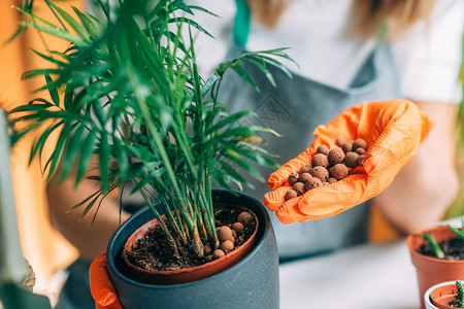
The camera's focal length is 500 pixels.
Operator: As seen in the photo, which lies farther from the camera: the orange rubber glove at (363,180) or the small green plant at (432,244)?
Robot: the small green plant
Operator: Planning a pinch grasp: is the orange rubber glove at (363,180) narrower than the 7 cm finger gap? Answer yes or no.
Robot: no
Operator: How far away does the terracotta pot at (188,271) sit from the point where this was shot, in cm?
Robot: 41.8 cm
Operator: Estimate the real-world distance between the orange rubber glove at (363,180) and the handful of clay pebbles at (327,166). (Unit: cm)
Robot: 4.8 cm
